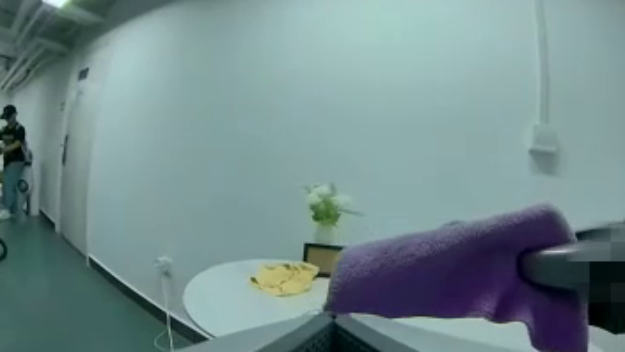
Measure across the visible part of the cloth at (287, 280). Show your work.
True size ≈ 19.4 cm
Edges: (251, 280), (313, 280)
Apparent size = 313 − 251 = 62 px
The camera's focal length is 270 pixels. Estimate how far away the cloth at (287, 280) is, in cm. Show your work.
Depth = focal length × true size / apparent size = 270 × 19.4 / 62 = 84.5 cm
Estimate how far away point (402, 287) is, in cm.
15.9
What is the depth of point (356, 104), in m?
1.059
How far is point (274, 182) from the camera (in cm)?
119.3
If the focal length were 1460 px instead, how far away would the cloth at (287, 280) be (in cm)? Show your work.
Depth = focal length × true size / apparent size = 1460 × 19.4 / 62 = 456.8 cm
